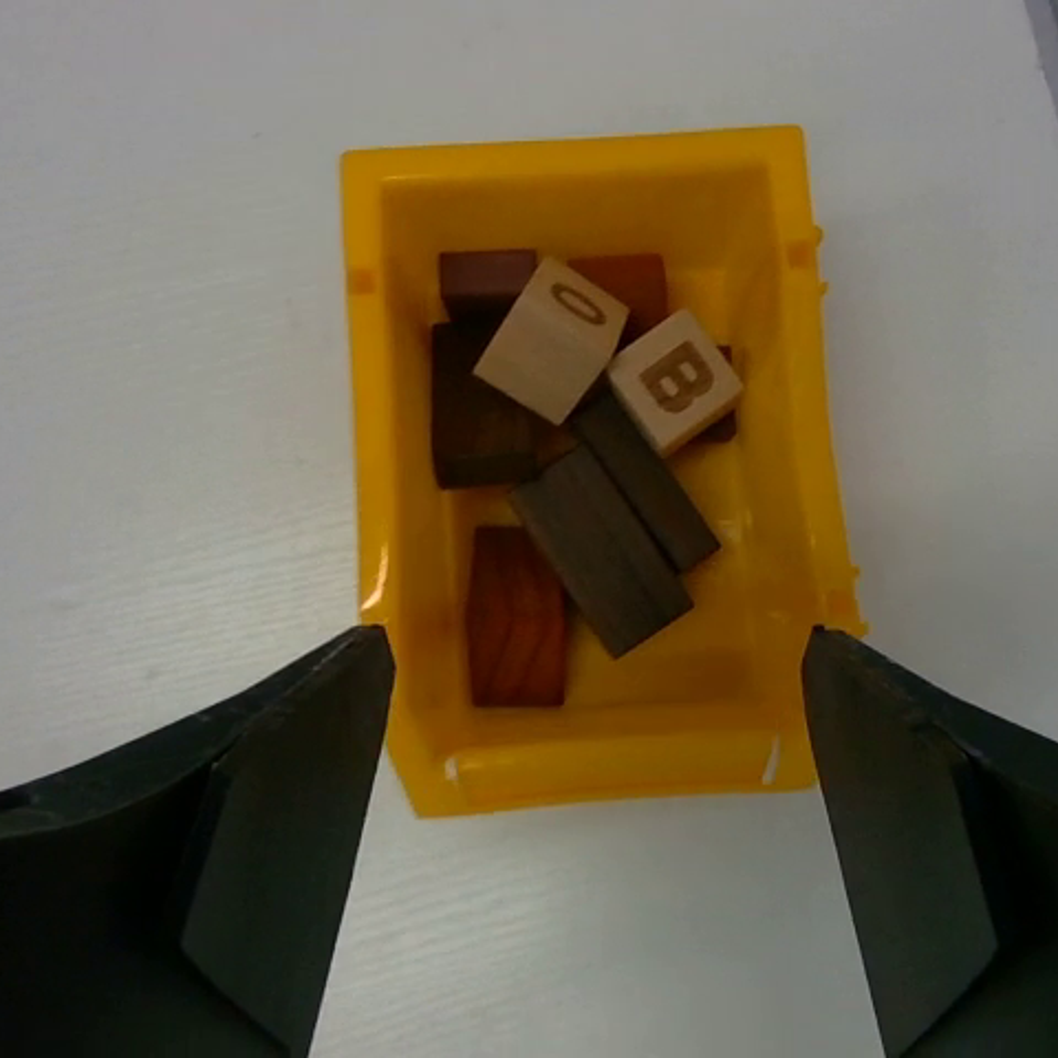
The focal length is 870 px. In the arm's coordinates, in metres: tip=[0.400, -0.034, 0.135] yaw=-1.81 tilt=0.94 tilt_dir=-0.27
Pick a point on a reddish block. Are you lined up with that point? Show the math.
Reddish block: at (519, 629)
Where the gripper would land if lowered straight down: (583, 626)
Offset right in the image ~ -0.019 m
Offset up in the image ~ -0.001 m
Image right, in the arm's axes = (cos(yaw), sin(yaw)) = (cos(-1.81), sin(-1.81)) = (-0.237, -0.972)
Image up, in the arm's axes = (-sin(yaw), cos(yaw)) = (0.972, -0.237)
Move = offset right * image right + offset up * image up = -0.019 * (-0.237, -0.972) + (-0.001) * (0.972, -0.237) = (0.004, 0.019) m
Target = tip + move = (0.400, -0.034) + (0.004, 0.019) = (0.404, -0.015) m
Distance to move = sqrt(0.004**2 + 0.019**2) = 0.019 m
Lined up (within 0.02 m)? 0.019 < 0.02, so yes
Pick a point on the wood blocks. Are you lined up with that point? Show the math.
Wood blocks: at (578, 474)
Where the gripper would land if lowered straight down: (583, 626)
Offset right in the image ~ -0.001 m
Offset up in the image ~ 0.044 m
Image right, in the arm's axes = (cos(yaw), sin(yaw)) = (cos(-1.81), sin(-1.81)) = (-0.237, -0.972)
Image up, in the arm's axes = (-sin(yaw), cos(yaw)) = (0.972, -0.237)
Move = offset right * image right + offset up * image up = -0.001 * (-0.237, -0.972) + 0.044 * (0.972, -0.237) = (0.043, -0.009) m
Target = tip + move = (0.400, -0.034) + (0.043, -0.009) = (0.443, -0.043) m
Distance to move = sqrt(0.043**2 + (-0.009)**2) = 0.044 m
Lined up (within 0.02 m)? 0.044 >= 0.02, so no
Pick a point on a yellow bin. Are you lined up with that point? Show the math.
Yellow bin: at (384, 441)
Where the gripper would land if lowered straight down: (583, 626)
Offset right in the image ~ -0.049 m
Offset up in the image ~ 0.047 m
Image right, in the arm's axes = (cos(yaw), sin(yaw)) = (cos(-1.81), sin(-1.81)) = (-0.237, -0.972)
Image up, in the arm's axes = (-sin(yaw), cos(yaw)) = (0.972, -0.237)
Move = offset right * image right + offset up * image up = -0.049 * (-0.237, -0.972) + 0.047 * (0.972, -0.237) = (0.057, 0.036) m
Target = tip + move = (0.400, -0.034) + (0.057, 0.036) = (0.457, 0.002) m
Distance to move = sqrt(0.057**2 + 0.036**2) = 0.067 m
Lined up (within 0.02 m)? 0.067 >= 0.02, so no
